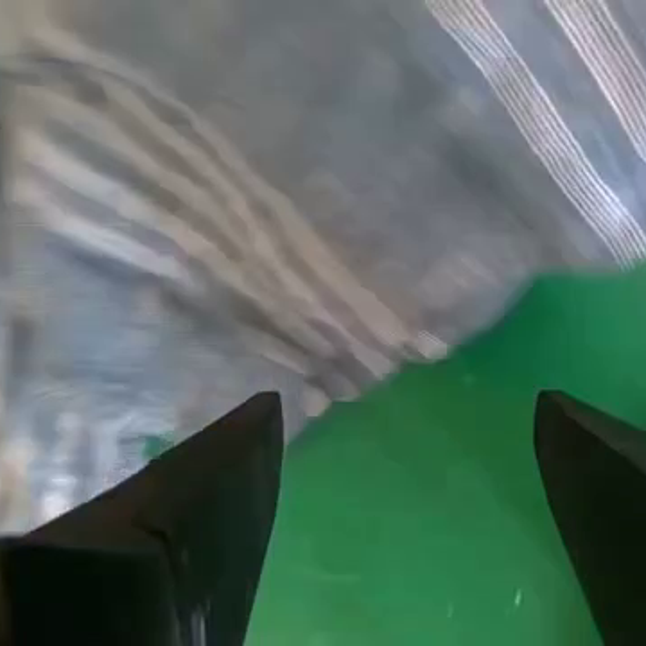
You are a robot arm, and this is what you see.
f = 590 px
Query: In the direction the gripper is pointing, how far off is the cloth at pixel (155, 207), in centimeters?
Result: 12.0
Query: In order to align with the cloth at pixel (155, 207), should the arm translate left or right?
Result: left
